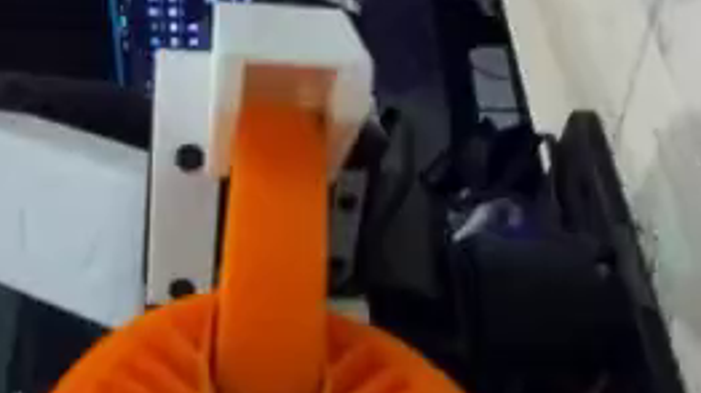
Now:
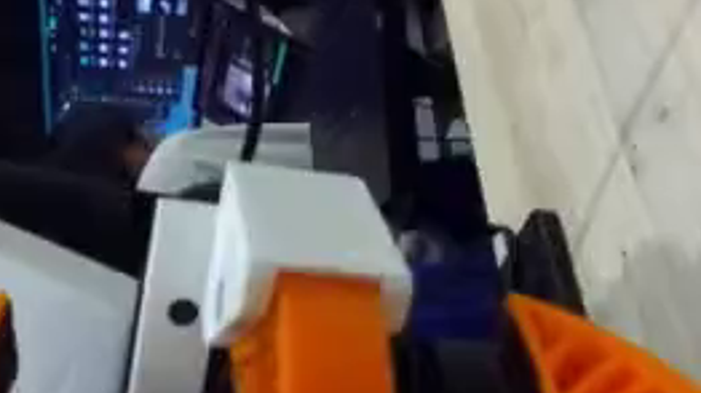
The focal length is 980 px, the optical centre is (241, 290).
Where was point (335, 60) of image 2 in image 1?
[389, 17]
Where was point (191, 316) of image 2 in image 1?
[198, 161]
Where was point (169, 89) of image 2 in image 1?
hidden
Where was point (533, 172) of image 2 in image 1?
[573, 75]
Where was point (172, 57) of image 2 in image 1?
hidden
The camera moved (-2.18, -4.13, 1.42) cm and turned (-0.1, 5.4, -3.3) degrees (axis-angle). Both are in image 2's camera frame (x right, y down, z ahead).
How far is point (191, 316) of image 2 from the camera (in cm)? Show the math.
Match in image 1: (198, 161)
Lens distortion: small
Without the rotation = (198, 161) rotated by (0.1, -5.4, 3.3) degrees = (112, 153)
Disparity in y = 153 − 316 = -163 px
Pixels from centre = 153 − 290 = -137 px
Depth = (focal length × move down − pixels from centre × move ahead) / disparity = (980 × (-4.13) − (-137) × 1.42) / (-163) = (-4047.4 − (-194.54)) / (-163) = -3852.86 / (-163) = 23.6 cm
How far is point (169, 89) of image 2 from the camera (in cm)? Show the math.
Match in image 1: hidden, so can't triangulate
Estimated depth ≈ 218.1 cm
